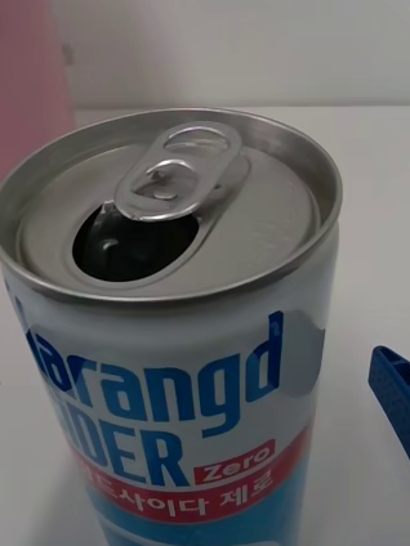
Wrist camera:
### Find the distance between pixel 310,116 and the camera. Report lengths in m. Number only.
0.389

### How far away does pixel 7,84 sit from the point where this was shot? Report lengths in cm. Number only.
22.5

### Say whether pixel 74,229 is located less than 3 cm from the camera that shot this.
no

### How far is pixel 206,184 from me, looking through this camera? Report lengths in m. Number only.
0.077

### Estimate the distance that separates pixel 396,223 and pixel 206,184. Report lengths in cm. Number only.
22.9

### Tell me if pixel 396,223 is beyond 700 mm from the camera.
no

